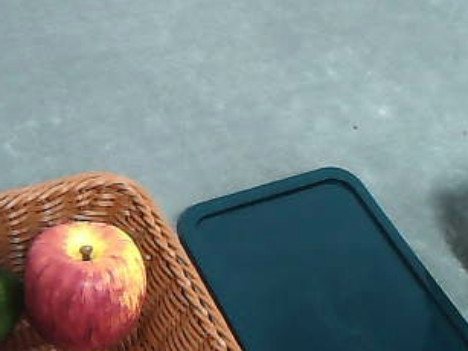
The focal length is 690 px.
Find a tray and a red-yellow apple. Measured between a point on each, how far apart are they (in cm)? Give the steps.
Tray: pixel (326, 298), depth ~ 50.3 cm
Red-yellow apple: pixel (86, 269), depth ~ 38.5 cm
Difference in the image plane ~ 15.0 cm
Depth difference = 50.3 - 38.5 = 11.8 cm
Total distance = sqrt(difference in the image plane**2 + depth difference**2) = sqrt(15.0**2 + 11.8**2) = 19.1 cm
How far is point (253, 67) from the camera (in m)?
0.658
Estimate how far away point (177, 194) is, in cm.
54.2
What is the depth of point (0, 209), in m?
0.423
